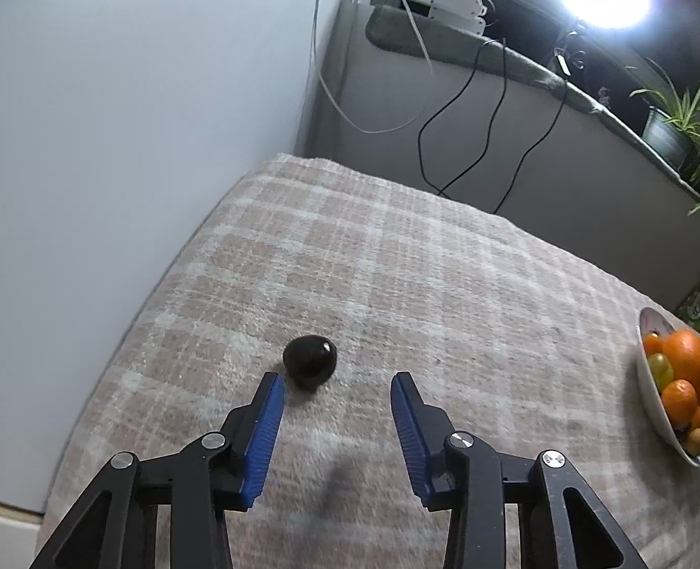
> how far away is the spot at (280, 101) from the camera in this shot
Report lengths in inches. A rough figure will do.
12
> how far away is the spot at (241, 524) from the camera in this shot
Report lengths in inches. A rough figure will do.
4
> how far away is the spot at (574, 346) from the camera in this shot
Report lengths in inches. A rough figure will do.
8
